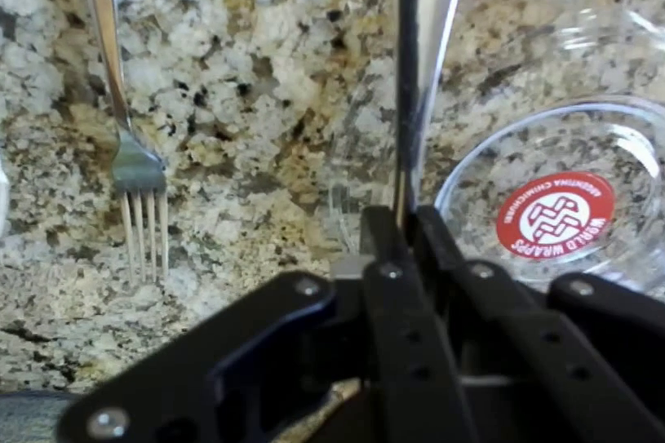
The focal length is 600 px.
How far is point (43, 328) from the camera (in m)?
0.354
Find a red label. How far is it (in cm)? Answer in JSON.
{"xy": [556, 214], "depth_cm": 27.1}
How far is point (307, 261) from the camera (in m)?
0.334
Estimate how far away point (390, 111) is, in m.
0.277
